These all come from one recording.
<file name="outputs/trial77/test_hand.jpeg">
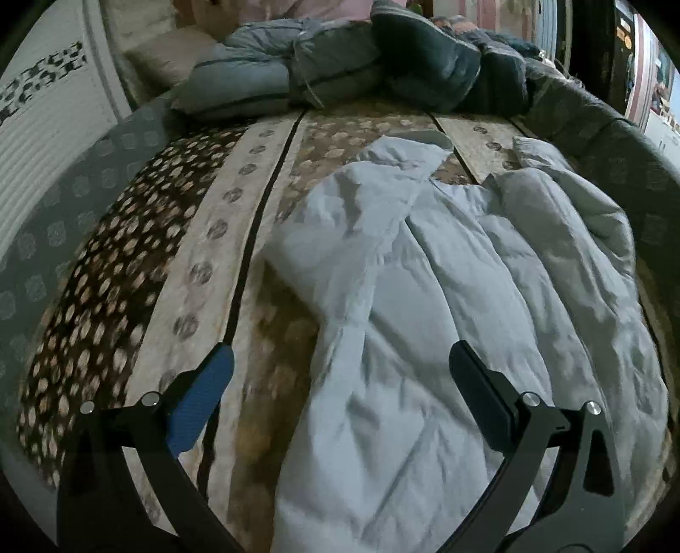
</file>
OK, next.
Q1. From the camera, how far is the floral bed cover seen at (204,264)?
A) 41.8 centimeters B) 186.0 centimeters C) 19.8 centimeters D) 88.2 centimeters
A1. A)

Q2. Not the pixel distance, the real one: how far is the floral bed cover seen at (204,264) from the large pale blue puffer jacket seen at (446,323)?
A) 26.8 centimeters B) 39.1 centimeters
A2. B)

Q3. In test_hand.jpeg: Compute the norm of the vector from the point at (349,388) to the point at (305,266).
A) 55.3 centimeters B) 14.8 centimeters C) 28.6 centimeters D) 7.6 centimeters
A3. B)

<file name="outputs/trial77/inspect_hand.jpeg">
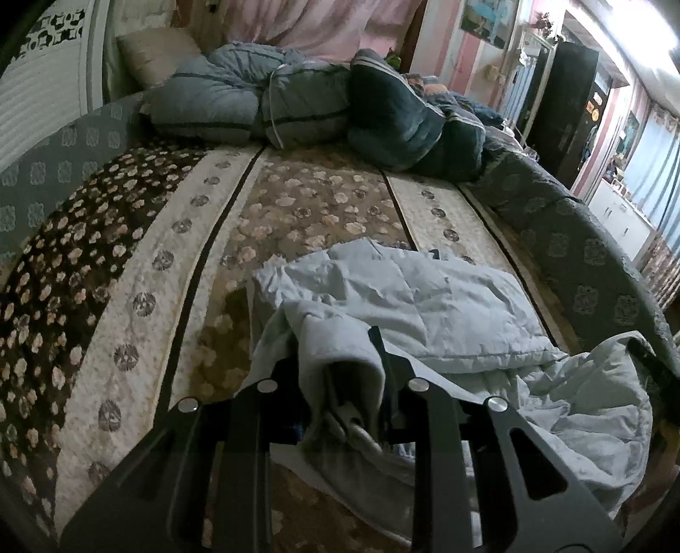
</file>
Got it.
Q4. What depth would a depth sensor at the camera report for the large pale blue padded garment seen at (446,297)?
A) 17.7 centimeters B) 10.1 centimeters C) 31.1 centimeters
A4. C)

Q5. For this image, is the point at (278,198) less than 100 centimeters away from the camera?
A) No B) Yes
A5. B)

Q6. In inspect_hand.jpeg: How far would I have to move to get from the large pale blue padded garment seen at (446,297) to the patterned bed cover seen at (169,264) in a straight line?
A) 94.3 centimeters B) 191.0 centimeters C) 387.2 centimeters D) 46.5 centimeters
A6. D)

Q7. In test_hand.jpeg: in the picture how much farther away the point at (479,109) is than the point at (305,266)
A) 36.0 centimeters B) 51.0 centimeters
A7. A)

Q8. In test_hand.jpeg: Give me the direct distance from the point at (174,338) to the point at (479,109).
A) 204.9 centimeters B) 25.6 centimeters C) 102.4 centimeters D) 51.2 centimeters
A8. C)

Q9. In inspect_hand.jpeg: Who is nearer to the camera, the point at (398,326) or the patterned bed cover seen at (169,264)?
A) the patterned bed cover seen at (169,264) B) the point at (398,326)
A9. B)

